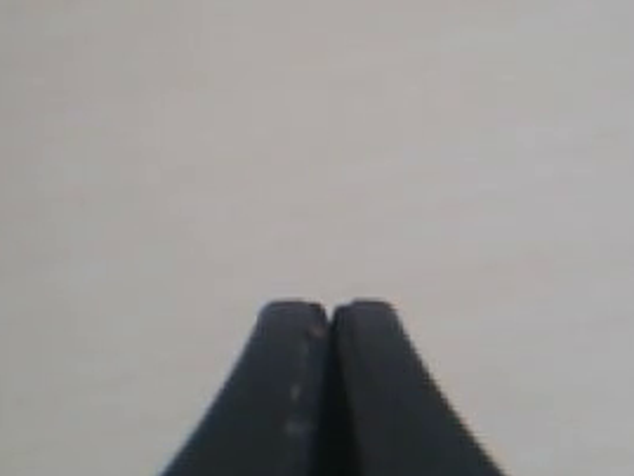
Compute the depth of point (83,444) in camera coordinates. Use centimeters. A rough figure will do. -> 37 cm
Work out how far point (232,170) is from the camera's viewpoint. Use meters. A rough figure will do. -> 0.46 m
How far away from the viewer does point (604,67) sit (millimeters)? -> 489 mm
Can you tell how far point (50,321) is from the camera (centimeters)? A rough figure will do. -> 41 cm
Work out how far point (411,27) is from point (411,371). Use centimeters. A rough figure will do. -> 45 cm
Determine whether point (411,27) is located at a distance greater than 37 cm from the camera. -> yep
